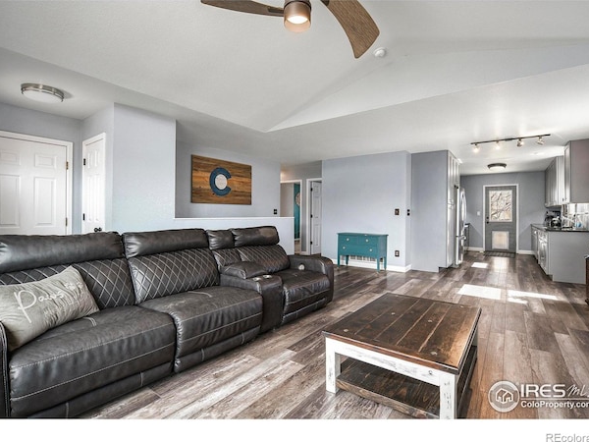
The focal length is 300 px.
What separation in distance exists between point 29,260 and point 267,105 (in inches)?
112

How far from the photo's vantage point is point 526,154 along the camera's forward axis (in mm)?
5914

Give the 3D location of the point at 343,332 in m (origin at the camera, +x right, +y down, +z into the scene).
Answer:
(0.29, 0.67, 1.82)

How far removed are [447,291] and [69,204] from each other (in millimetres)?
5184

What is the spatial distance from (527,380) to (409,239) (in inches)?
165

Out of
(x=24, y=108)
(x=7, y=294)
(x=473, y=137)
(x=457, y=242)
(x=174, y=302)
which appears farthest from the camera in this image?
(x=457, y=242)

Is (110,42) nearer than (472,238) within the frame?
Yes

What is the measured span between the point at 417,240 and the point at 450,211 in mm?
846

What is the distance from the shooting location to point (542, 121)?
3867 millimetres

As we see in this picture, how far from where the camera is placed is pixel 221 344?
2.27 m

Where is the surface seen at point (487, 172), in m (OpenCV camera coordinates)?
(5.47, -1.38, 8.57)

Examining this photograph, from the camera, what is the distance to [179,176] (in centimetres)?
491

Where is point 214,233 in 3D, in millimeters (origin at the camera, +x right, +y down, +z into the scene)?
(-887, 137, 3350)

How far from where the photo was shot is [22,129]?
135 inches

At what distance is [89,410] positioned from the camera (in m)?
1.67

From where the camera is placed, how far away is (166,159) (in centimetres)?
375

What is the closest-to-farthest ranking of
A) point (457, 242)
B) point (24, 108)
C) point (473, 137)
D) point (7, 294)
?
point (7, 294)
point (24, 108)
point (473, 137)
point (457, 242)

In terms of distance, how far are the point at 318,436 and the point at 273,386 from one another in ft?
2.67

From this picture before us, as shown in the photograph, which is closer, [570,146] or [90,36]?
[90,36]

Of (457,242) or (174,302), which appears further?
(457,242)

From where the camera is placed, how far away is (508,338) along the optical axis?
105 inches

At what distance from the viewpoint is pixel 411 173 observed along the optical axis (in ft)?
19.9

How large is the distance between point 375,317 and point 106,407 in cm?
170
